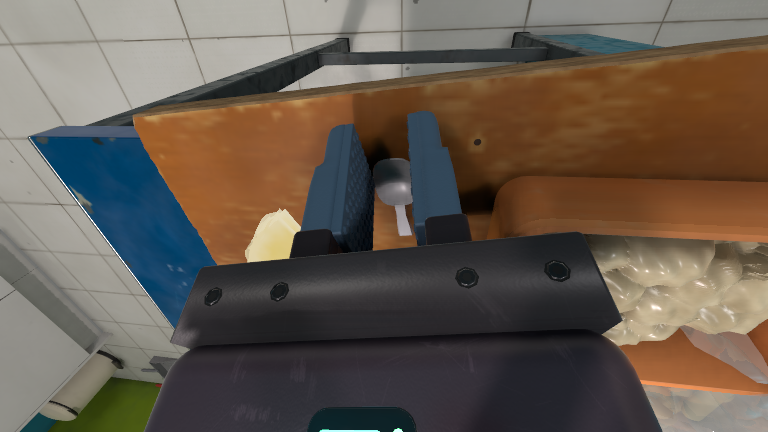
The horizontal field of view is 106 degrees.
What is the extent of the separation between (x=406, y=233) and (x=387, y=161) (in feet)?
0.148

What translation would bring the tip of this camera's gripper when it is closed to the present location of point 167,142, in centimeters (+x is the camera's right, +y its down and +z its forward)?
(-11.2, -1.0, 2.1)

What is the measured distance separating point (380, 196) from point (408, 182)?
0.016 m

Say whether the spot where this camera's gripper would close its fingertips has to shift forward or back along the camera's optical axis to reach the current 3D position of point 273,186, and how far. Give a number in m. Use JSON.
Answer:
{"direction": "forward", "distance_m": 0.028}

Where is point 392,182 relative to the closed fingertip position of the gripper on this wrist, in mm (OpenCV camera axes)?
(2, 11, 16)

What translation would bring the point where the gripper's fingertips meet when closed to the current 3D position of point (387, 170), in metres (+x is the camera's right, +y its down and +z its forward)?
(-0.001, 0.006, 0.011)

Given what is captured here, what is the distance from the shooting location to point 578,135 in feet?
0.398

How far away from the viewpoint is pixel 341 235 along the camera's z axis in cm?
8.6

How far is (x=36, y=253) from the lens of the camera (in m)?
1.525

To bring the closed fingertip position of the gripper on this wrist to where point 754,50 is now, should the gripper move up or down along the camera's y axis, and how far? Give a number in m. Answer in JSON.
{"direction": "up", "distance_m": 0.028}

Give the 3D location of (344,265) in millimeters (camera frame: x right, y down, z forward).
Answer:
(-9, 12, 70)

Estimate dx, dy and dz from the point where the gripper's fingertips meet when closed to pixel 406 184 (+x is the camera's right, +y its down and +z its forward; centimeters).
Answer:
(0.9, 1.2, 1.5)

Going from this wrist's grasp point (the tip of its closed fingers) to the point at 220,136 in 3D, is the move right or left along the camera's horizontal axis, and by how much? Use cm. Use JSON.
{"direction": "left", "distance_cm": 8.2}

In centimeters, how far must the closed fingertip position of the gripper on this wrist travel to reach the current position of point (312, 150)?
3.9

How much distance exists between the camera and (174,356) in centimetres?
201.9

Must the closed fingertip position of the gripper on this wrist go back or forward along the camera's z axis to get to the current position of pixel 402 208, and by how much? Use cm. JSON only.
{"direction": "forward", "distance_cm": 2.0}

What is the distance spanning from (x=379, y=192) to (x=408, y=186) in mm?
15

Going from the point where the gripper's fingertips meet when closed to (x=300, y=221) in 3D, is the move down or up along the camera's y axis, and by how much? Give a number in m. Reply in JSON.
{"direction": "down", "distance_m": 0.030}

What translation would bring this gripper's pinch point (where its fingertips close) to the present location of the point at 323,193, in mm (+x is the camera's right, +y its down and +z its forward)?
(-22, 20, -34)

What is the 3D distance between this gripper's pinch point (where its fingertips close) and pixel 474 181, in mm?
44
